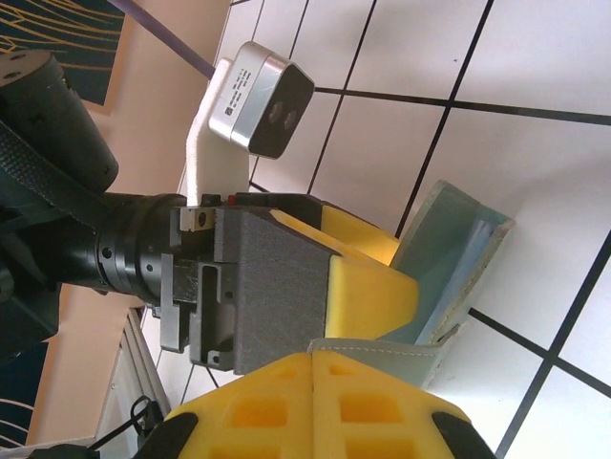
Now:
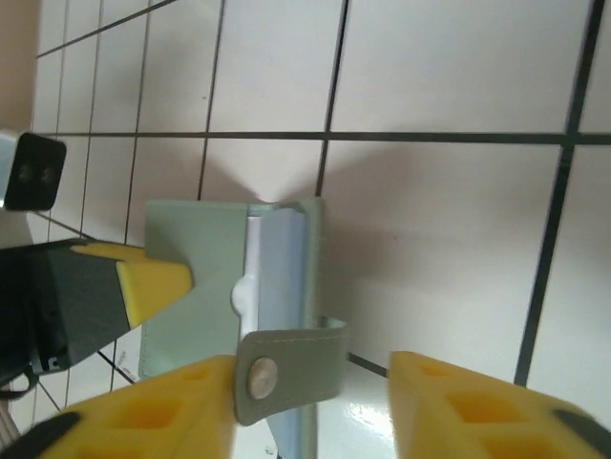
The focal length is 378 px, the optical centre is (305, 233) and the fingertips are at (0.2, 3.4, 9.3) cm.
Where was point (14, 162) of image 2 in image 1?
[271, 97]
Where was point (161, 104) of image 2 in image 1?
[389, 60]
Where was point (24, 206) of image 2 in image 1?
[261, 150]
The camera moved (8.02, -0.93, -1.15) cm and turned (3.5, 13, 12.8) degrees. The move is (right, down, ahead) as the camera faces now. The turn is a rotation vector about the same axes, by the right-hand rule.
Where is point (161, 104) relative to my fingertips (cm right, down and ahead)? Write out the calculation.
Match in image 1: (389, 60)
Lens distortion: small
Corrected for the turn = (389, 60) rotated by (-3.5, -13, -12.8) degrees = (265, 85)
Shift in x = 265 - 161 = 104 px
Pixels from centre = 265 - 305 = -40 px
Depth = (focal length * move right - pixels from centre * move ahead) / shift = (378 * 8.02 - (-40) * (-1.15)) / 104 = (3031.56 - 46) / 104 = 2985.56 / 104 = 28.7 cm
Right of the camera = (x - centre x) * depth / focal length = (161 - 305) * 28.7 / 378 = -10.9 cm
Down from the camera = (y - centre y) * depth / focal length = (104 - 233) * 28.7 / 378 = -9.8 cm
From the fingertips = (right, down, depth) - fingertips = (-10.9, -9.8, 28.7) - (0.2, 3.4, 9.3) = (-11.1, -13.2, 19.4) cm
Would the fingertips close on that exact spot? no
